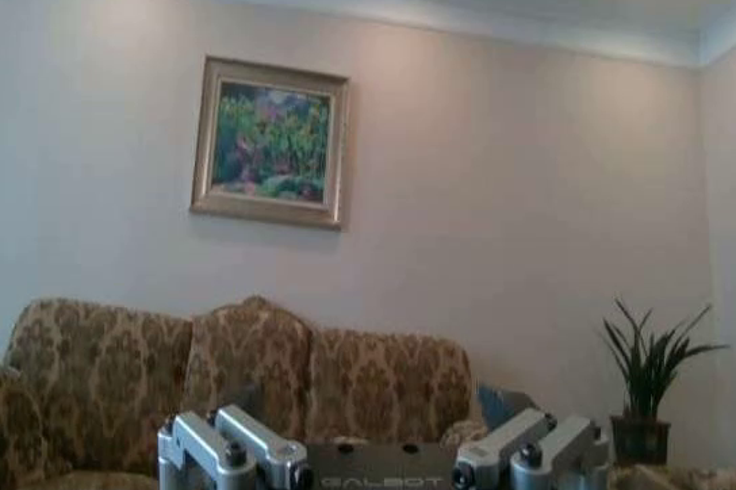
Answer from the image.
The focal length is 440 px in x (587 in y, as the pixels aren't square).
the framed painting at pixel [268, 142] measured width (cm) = 81.5
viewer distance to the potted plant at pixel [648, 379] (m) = 2.134
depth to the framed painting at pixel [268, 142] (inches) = 93.6
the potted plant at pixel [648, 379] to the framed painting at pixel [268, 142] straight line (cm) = 212.4
